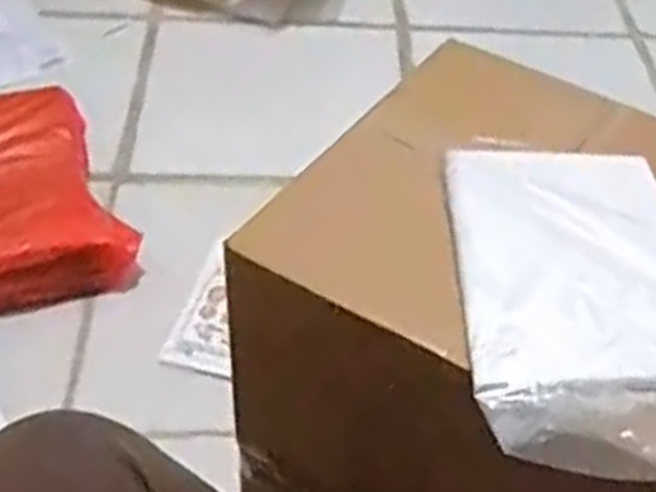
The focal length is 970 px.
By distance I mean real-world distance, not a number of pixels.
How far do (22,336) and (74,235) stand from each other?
0.321ft

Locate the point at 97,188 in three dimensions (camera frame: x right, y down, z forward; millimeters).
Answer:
(-229, -58, 979)

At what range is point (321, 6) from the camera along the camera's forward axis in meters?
1.244

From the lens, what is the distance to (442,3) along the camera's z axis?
126.6 cm

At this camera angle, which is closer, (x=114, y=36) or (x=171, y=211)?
(x=171, y=211)

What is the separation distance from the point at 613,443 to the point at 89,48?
0.947 m

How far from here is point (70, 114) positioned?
1008mm

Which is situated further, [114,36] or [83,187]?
[114,36]

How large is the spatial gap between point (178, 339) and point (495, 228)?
450mm

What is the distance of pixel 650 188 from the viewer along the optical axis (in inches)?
19.17

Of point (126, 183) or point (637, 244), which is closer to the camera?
point (637, 244)

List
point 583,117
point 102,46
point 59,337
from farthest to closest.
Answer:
point 102,46 > point 59,337 > point 583,117

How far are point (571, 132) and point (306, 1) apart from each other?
787 mm

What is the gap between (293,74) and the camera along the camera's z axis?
1.133m

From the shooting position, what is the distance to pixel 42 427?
52.7 cm

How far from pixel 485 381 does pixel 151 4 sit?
92.8cm

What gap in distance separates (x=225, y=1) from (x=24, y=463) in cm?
80.4

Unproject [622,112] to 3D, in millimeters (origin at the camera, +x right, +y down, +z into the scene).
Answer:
(166, -76, 535)

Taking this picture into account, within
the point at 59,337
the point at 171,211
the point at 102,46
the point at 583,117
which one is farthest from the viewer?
the point at 102,46

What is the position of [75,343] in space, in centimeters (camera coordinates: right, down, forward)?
(-21.7, 8.4, 85.0)

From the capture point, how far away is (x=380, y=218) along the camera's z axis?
1.575ft

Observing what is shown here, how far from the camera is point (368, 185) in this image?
0.486 meters

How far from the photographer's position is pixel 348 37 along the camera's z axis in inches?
44.62
